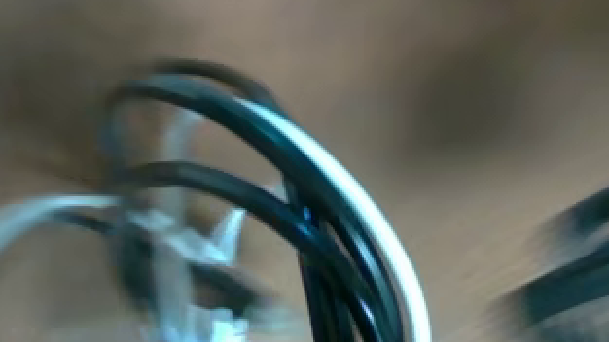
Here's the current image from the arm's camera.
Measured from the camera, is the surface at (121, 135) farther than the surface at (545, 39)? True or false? false
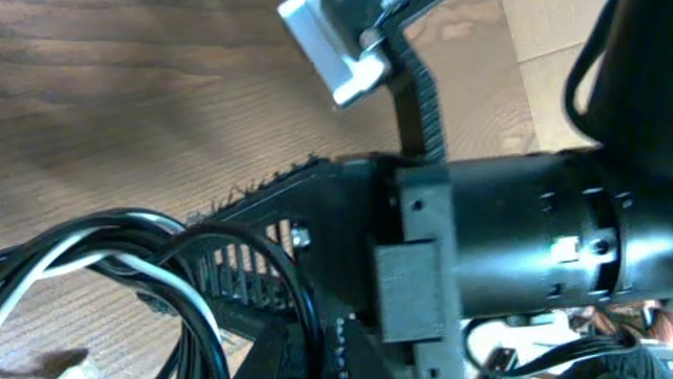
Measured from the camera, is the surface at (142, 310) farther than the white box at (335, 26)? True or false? true
